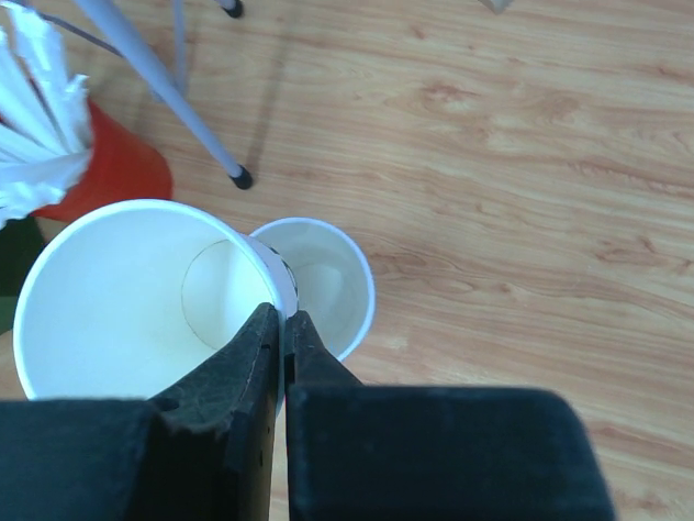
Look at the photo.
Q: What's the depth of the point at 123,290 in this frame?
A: 17.2 centimetres
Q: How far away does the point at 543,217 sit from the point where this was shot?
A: 48.6 centimetres
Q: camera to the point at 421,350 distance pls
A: 47.3 centimetres
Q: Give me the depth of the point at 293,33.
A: 50.5 centimetres
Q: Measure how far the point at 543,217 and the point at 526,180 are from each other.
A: 4.0 centimetres
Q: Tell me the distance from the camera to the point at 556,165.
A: 49.0 centimetres
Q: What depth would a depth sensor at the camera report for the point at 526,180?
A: 48.9 centimetres
